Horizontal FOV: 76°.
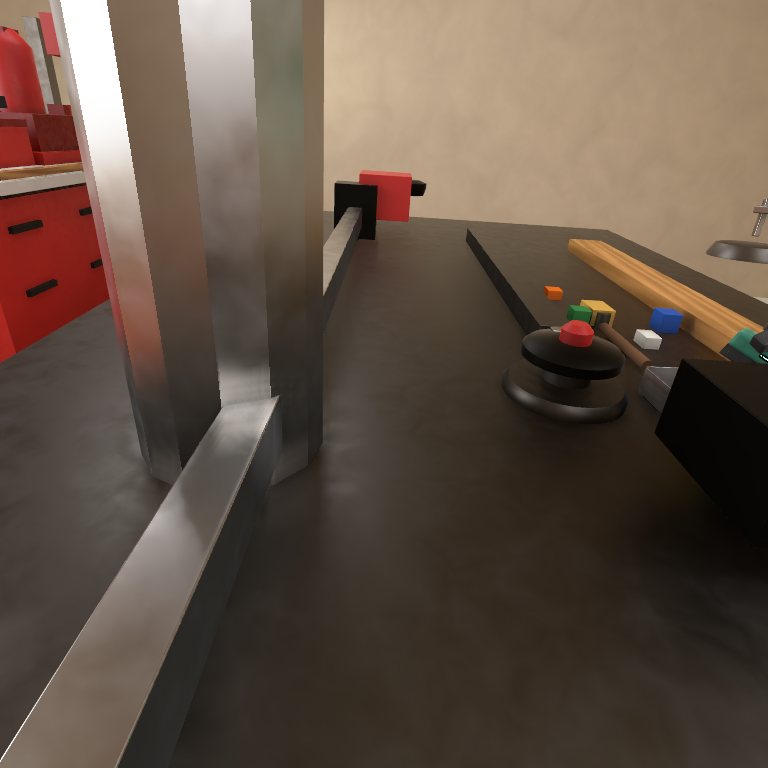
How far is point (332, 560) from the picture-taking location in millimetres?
539

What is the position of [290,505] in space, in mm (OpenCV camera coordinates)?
(-117, 152, 613)

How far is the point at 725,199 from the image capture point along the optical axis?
456.4 cm

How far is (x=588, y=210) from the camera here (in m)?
4.635

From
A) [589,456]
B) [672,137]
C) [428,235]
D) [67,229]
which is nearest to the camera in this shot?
[589,456]

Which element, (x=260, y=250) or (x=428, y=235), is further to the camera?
(x=428, y=235)

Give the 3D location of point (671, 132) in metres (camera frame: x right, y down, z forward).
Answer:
(2.542, -2.224, 4.321)

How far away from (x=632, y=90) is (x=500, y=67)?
1.156 metres

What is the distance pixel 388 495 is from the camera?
2.104ft

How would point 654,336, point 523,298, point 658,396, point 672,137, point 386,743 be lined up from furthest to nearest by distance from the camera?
point 672,137 → point 523,298 → point 654,336 → point 658,396 → point 386,743

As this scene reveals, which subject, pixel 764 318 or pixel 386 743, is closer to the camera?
pixel 386 743

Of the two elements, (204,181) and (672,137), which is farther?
(672,137)

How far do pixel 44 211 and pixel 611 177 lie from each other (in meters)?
4.433

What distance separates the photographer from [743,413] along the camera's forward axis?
535 millimetres

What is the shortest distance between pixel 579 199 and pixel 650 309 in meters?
3.633

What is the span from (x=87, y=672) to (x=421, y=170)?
15.610ft

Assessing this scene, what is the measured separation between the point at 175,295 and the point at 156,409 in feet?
0.510

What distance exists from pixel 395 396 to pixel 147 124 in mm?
564

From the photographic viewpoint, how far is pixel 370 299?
1.378 meters

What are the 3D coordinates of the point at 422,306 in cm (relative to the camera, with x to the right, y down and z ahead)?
(10.6, -21.4, 135.0)

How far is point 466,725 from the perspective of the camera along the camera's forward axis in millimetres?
397

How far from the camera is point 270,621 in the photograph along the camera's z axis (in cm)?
46.9

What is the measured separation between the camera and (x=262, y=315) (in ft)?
1.766
